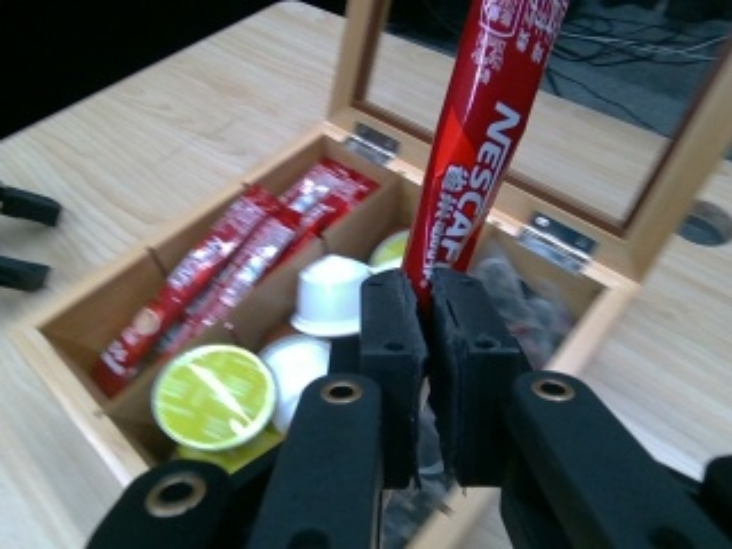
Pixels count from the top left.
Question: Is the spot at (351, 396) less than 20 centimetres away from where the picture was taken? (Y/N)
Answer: Y

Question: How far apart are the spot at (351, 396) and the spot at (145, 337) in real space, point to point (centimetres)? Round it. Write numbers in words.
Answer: Twenty-five centimetres

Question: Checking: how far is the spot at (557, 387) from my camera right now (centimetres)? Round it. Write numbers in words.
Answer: Seven centimetres

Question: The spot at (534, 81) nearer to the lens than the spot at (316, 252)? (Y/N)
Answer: Y

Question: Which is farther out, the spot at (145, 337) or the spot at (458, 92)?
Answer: The spot at (145, 337)

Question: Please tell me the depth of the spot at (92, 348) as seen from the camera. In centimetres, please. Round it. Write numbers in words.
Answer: Twenty-nine centimetres

